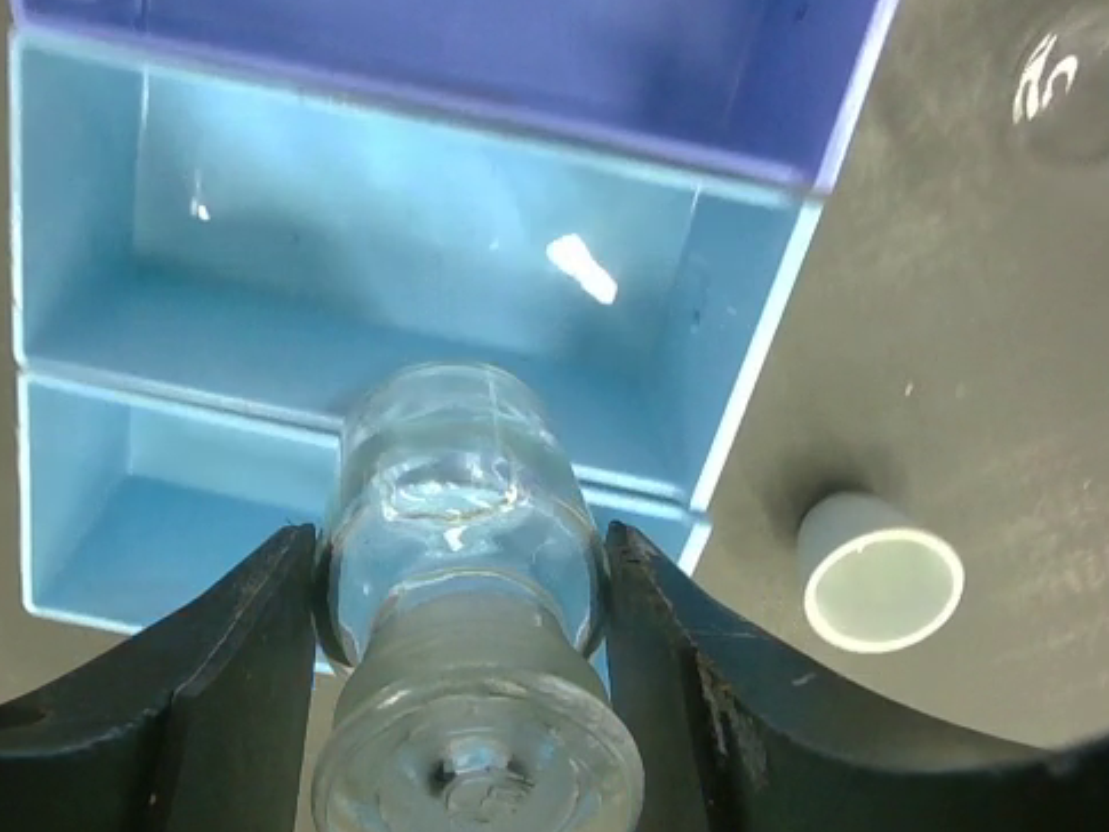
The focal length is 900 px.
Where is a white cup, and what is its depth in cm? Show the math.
Location: (883, 581)
Opposite edges: (801, 573), (963, 573)
Size in the image = 963 − 801 = 162 px
Physical size ≈ 4.7 cm
Depth = focal length × physical size / size in the image = 900 × 4.7 / 162 = 26.1 cm
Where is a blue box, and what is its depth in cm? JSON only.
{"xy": [680, 24], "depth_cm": 23.5}
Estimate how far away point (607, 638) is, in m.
0.13
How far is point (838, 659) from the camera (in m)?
0.33
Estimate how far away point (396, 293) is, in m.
0.27
